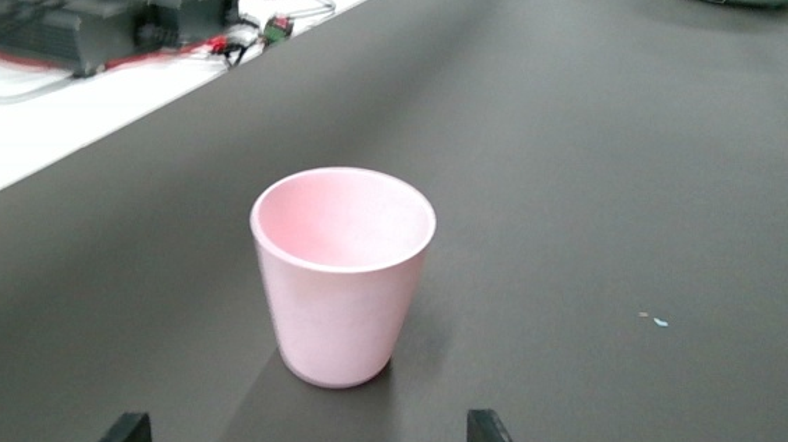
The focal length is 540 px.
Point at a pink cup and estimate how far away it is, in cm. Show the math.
Pixel: (343, 233)
Endpoints: (294, 371), (360, 168)
Size in pixels = √((360 − 294)² + (371 − 168)²) = 213 px
Real size ≈ 10.0 cm
Depth = focal length × real size / size in pixels = 540 × 10.0 / 213 = 25.4 cm
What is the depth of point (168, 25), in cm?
61.7
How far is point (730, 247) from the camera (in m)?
0.365
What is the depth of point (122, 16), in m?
0.580
